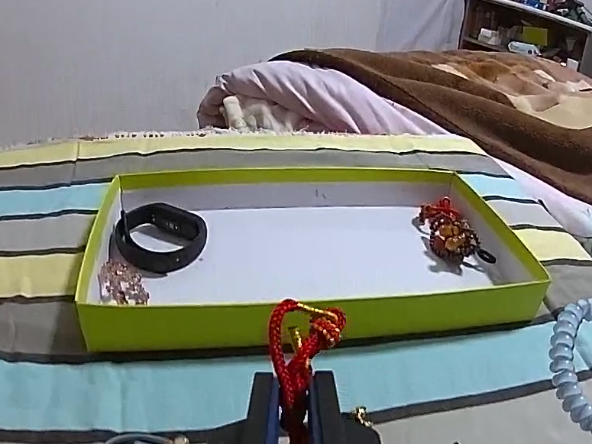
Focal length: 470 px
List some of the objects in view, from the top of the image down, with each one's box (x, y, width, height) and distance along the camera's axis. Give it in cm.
- green shallow box: [76, 167, 473, 186], 33.8 cm
- red beaded bracelet: [416, 197, 81, 70], 31.5 cm
- black fitness band: [114, 203, 93, 71], 31.6 cm

